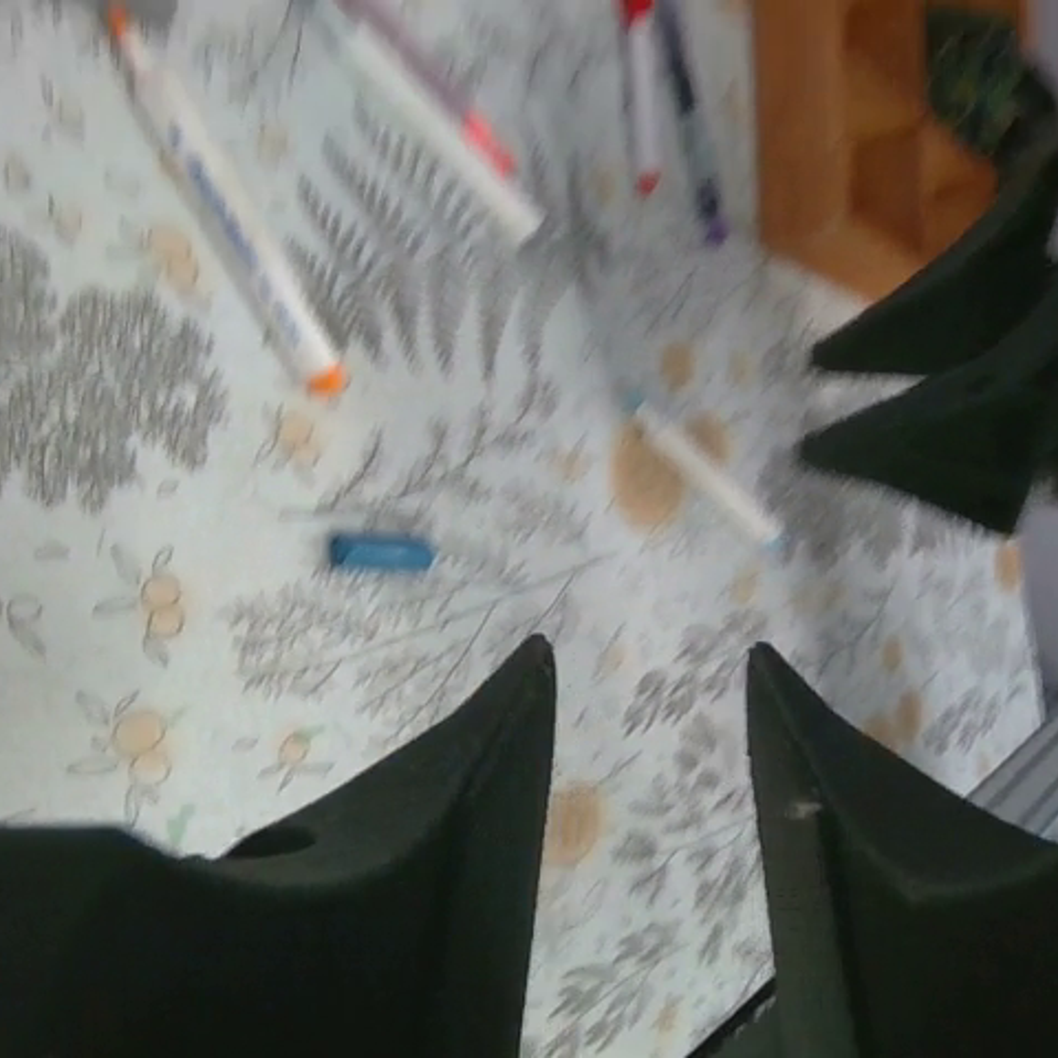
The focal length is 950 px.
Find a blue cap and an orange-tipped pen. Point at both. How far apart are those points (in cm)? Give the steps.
Blue cap: at (382, 552), depth ≈ 29.2 cm
Orange-tipped pen: at (225, 210), depth ≈ 26.6 cm
Gap across the image ≈ 10.4 cm
Depth gap = 29.2 - 26.6 = 2.6 cm
Straight-line distance = sqrt(gap across the image^2 + depth gap^2) = sqrt(10.4^2 + 2.6^2) = 10.7 cm
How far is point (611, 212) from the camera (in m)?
0.39
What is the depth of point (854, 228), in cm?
44.6
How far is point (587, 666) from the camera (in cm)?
36.3
